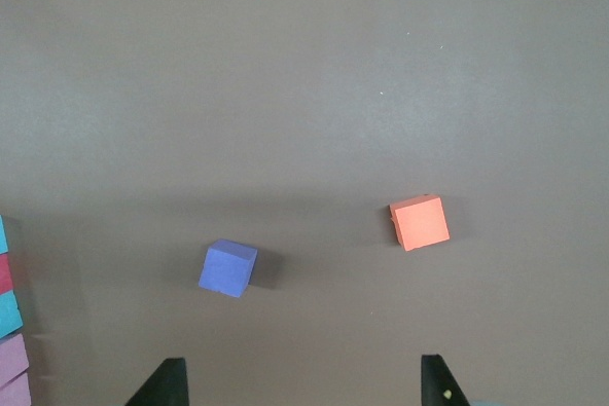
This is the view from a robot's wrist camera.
Q: How far does the TCP still need to travel forward to reach the level of the loose purple block?
A: Still 38.1 cm.
Q: Say whether the loose purple block is left of the gripper.
A: yes
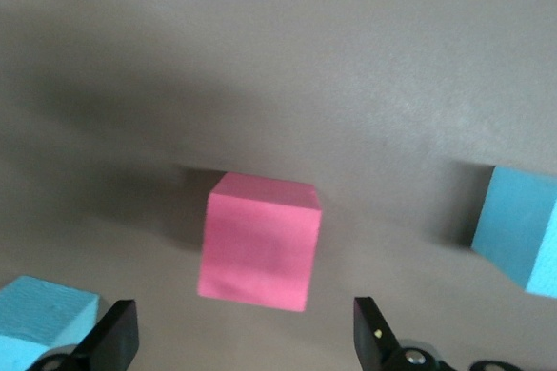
Q: How far does the TCP still need to travel forward to reach the level of the red-pink block?
A: Still 3.6 cm.
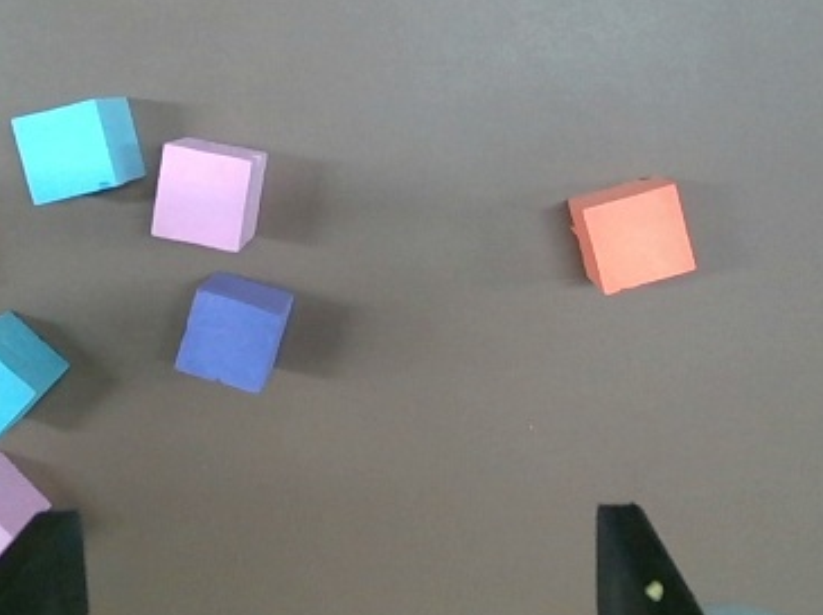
Q: How far does the TCP still need to travel forward to reach the level of the pink block?
A: Still 41.0 cm.
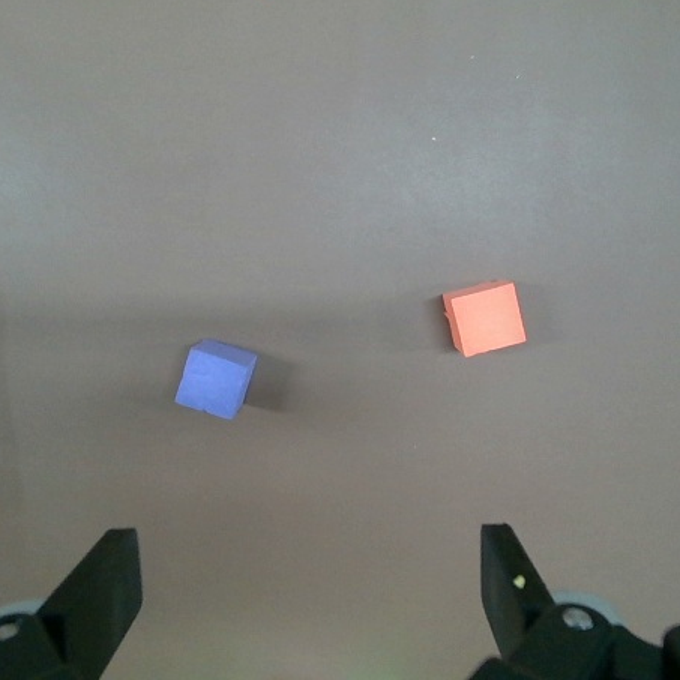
Q: How far does the TCP still need to travel forward to reach the level of the spare purple block?
A: Still 40.9 cm.
